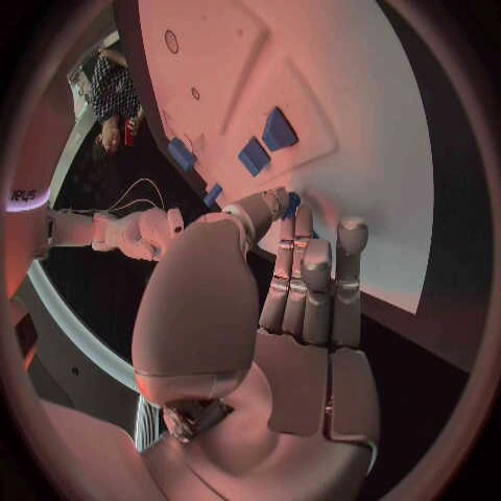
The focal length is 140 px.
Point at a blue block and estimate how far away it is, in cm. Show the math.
Position in the image: (277, 135)
Opposite edges: (267, 119), (286, 146)
Size in pixels = √((286 − 267)² + (146 − 119)²) = 33 px
Physical size ≈ 1.9 cm
Distance = focal length × physical size / size in pixels = 140 × 1.9 / 33 = 8.1 cm
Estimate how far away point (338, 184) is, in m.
0.091
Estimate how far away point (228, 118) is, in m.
0.112
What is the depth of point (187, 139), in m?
0.167
